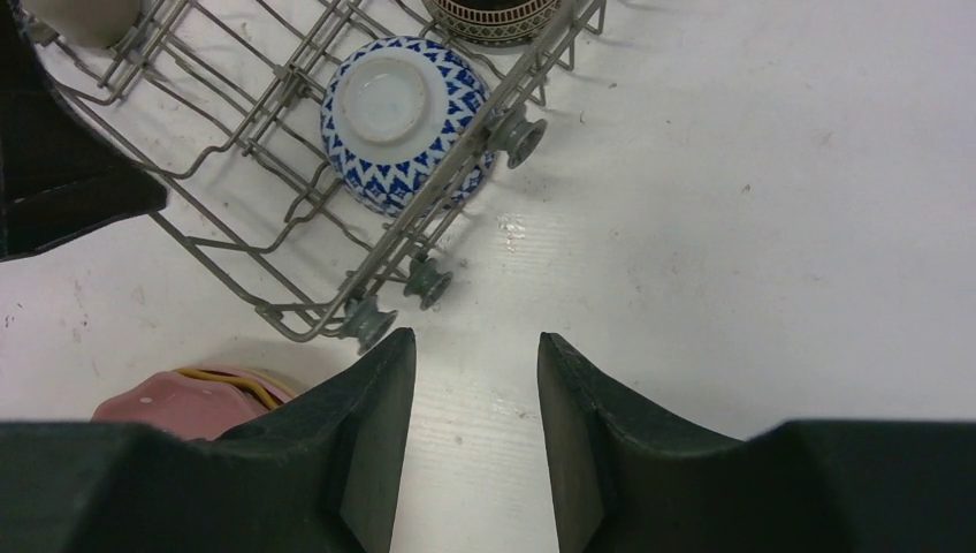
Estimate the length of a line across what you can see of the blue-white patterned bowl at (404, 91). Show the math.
Physical size ≈ 9.1 cm
Opposite edges: (342, 175), (441, 46)
Size in pixels = sqrt((441 - 342)^2 + (175 - 46)^2) = 163 px
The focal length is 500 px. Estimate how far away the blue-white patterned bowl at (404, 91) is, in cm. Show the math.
Distance = focal length * physical size / size in pixels = 500 * 9.1 / 163 = 27.9 cm
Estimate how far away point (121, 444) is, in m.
0.033
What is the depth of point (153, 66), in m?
0.372
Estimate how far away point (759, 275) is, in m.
0.303
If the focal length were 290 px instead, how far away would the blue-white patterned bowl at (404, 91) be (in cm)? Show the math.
Distance = focal length * physical size / size in pixels = 290 * 9.1 / 163 = 16.2 cm
